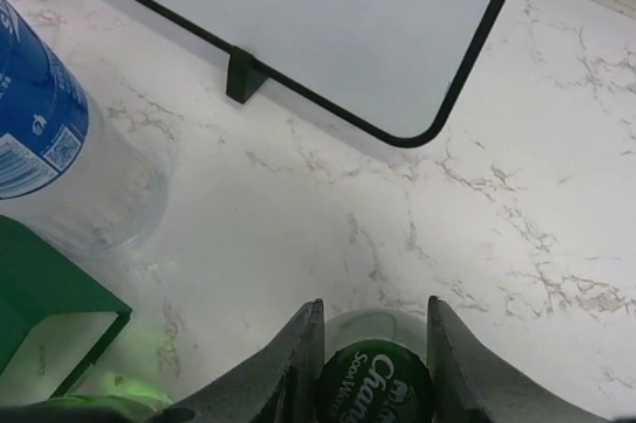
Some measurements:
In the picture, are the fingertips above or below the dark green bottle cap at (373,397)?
above
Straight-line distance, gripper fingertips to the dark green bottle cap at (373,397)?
36 millimeters
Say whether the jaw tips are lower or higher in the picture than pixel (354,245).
lower
